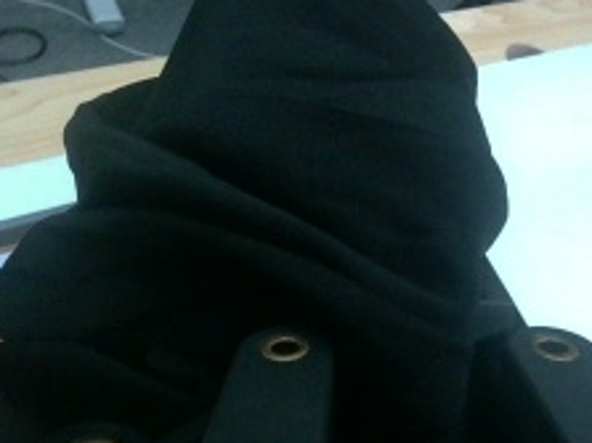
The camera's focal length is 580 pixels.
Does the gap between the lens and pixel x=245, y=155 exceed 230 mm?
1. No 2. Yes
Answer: 1
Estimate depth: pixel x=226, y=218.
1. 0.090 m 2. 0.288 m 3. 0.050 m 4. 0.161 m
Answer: 1
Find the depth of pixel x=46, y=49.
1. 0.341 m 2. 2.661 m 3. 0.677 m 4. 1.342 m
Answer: 4
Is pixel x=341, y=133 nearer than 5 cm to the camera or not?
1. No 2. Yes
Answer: 1
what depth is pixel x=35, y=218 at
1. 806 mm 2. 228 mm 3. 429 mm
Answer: 2
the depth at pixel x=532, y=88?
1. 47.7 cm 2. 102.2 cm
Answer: 1
